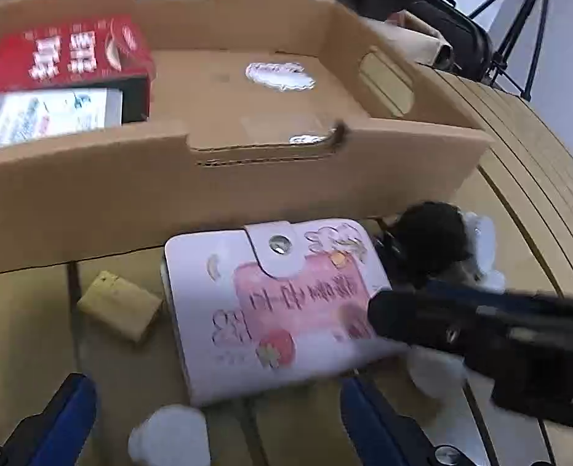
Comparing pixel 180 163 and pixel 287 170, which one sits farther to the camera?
pixel 287 170

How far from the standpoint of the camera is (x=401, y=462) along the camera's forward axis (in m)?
0.07

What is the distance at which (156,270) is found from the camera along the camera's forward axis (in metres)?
0.16

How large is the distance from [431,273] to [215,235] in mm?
114

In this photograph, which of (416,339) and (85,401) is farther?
(416,339)

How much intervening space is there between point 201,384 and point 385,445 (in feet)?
0.24

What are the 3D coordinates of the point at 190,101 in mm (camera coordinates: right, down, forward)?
(-63, -92, 246)

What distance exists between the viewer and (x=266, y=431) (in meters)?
0.13

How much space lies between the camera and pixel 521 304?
13.4cm

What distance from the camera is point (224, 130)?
0.769ft

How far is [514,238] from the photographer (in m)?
0.28

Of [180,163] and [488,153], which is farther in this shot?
[488,153]

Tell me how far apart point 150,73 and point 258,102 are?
8.8 cm

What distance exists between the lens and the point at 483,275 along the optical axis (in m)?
0.20

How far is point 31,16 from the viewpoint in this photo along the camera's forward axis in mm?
201

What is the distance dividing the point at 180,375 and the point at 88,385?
1.95 inches

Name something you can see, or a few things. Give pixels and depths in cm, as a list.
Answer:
- open cardboard tray (159, 206): 14.7 cm
- white oval sticker (279, 77): 30.0 cm
- yellow block (122, 305): 14.2 cm
- white-labelled box (42, 117): 14.1 cm

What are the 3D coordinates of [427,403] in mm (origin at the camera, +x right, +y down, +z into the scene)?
(72, 79, 162)
